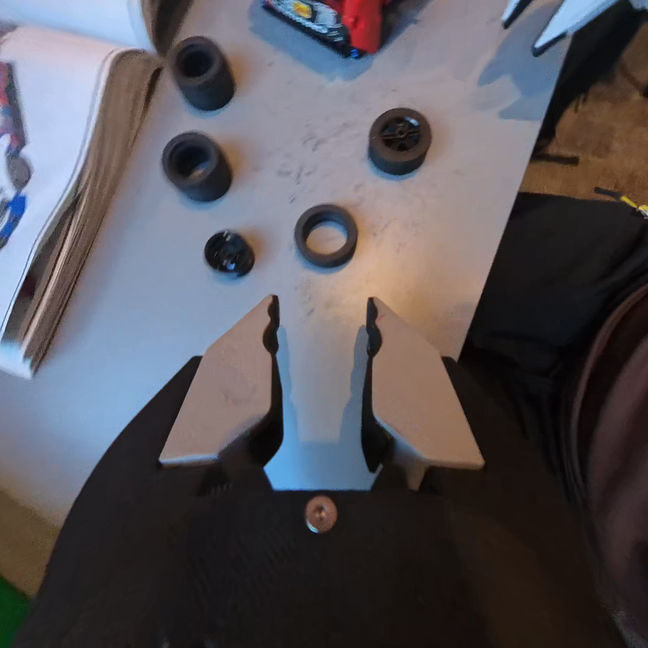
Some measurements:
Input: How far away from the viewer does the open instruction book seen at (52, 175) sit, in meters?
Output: 0.192 metres
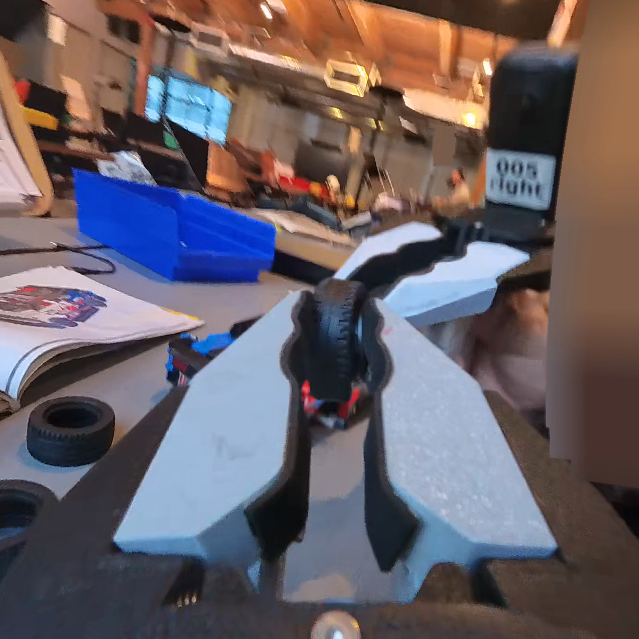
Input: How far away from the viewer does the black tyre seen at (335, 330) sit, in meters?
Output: 0.135 metres
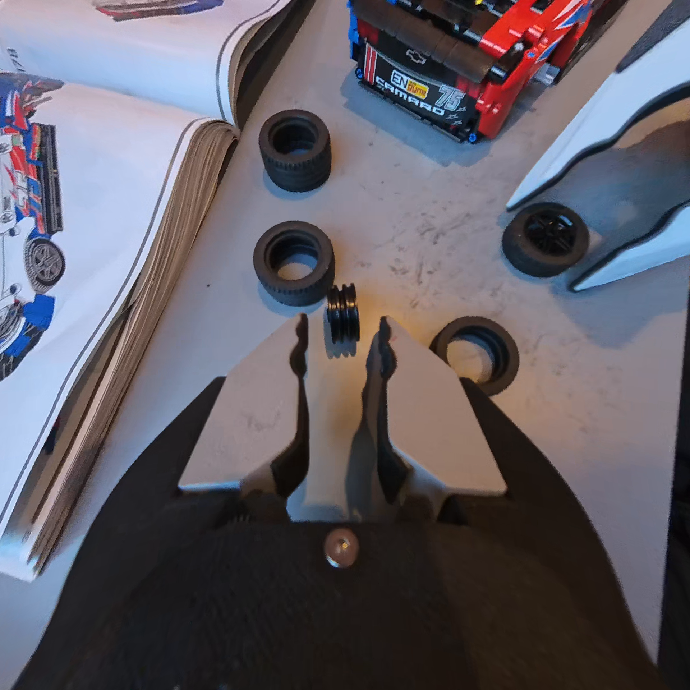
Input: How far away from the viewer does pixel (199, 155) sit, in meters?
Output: 0.165 metres
